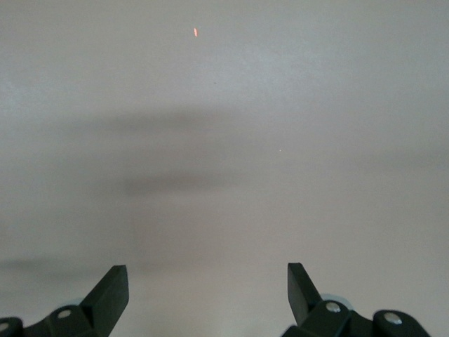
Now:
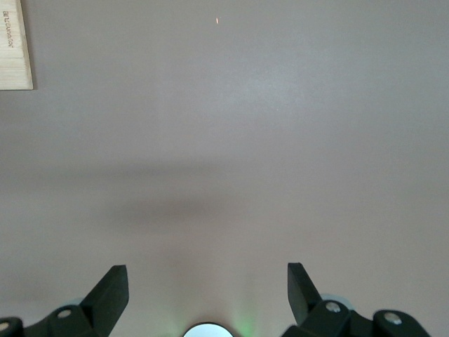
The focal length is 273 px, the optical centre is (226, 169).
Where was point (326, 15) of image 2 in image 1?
[345, 23]
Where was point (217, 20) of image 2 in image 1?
[192, 32]
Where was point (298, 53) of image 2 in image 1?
[306, 77]
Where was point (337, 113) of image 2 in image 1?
[356, 154]
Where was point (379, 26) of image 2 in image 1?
[416, 37]
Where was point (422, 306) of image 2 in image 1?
out of view
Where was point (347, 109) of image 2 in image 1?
[369, 149]
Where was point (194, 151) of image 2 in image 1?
[170, 207]
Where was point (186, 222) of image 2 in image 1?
[165, 290]
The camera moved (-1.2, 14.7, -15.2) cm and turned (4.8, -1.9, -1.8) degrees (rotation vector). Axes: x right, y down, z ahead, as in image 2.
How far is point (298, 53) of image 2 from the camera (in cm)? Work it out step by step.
Match in image 1: (306, 77)
Lens distortion: small
Without the rotation = (306, 77) rotated by (-4.8, 1.9, 1.8) degrees = (316, 104)
Disparity in y = 104 − 53 = 51 px
Pixels from centre = 104 − 169 = -65 px
Depth = (focal length × move down − pixels from centre × move ahead) ÷ disparity = (273 × 14.7 − (-65) × (-15.2)) ÷ 51 = (4013.1 − 988) ÷ 51 = 3025.1 ÷ 51 = 59.3 cm
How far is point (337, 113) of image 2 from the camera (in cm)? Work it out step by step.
Match in image 1: (356, 154)
Lens distortion: small
Without the rotation = (356, 154) rotated by (-4.8, 1.9, 1.8) degrees = (367, 181)
Disparity in y = 181 − 113 = 68 px
Pixels from centre = 181 − 169 = 12 px
Depth = (focal length × move down − pixels from centre × move ahead) ÷ disparity = (273 × 14.7 − 12 × (-15.2)) ÷ 68 = (4013.1 − (-182.4)) ÷ 68 = 4195.5 ÷ 68 = 61.7 cm
